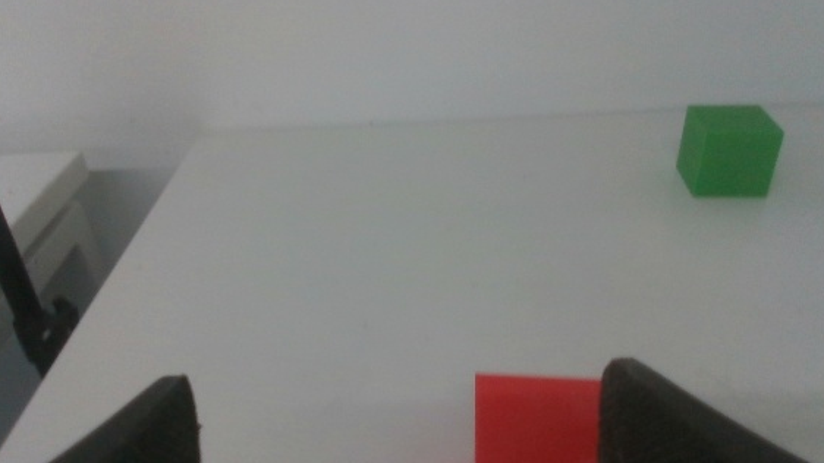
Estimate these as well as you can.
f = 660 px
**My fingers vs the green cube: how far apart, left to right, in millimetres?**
236 mm right

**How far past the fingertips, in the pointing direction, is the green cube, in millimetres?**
Roughly 349 mm

